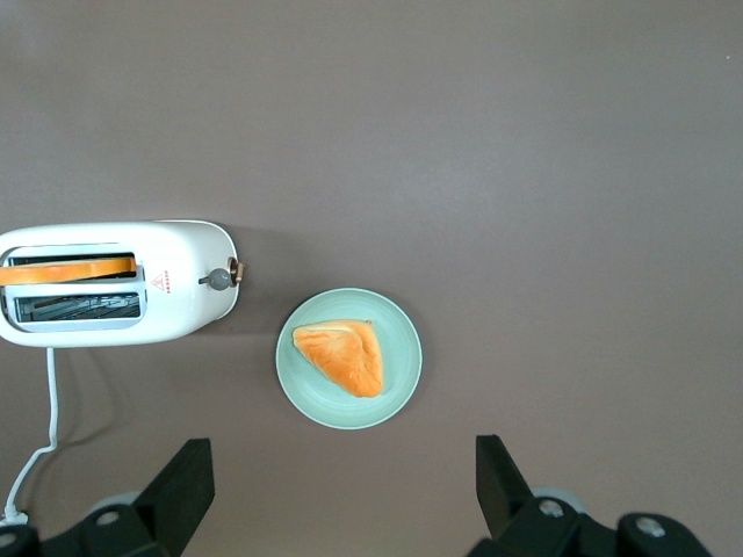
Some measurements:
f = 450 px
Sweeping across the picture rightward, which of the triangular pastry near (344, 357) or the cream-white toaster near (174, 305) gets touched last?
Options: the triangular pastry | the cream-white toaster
the triangular pastry
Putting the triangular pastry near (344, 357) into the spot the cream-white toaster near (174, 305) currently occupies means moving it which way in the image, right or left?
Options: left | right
left
